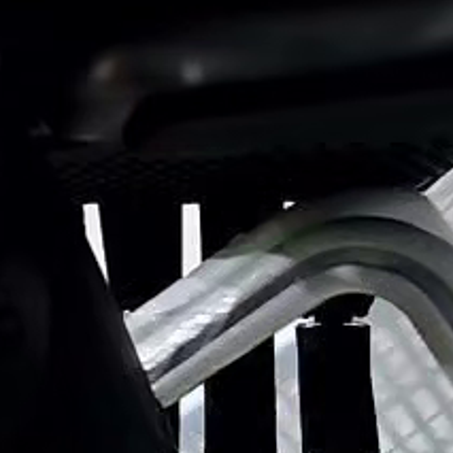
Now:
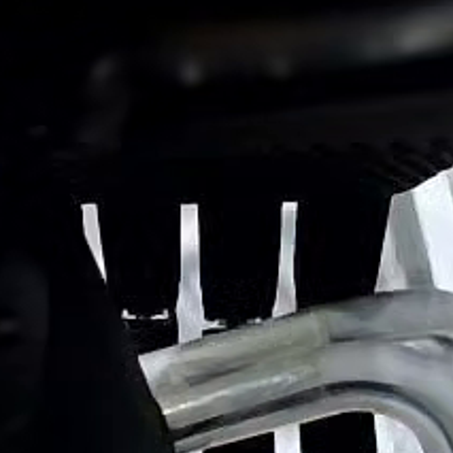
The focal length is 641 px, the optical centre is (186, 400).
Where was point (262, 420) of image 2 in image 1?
moved
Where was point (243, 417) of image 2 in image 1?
moved
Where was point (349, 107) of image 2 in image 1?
on the gripper
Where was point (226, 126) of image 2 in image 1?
on the gripper
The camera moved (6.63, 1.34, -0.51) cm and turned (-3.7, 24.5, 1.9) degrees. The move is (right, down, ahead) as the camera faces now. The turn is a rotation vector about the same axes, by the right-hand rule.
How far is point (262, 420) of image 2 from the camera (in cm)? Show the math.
Match in image 1: it moved, so can't triangulate
Depth by eye: about 9.7 cm
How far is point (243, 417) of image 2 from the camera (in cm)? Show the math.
Match in image 1: it moved, so can't triangulate
Depth by eye: about 9.7 cm
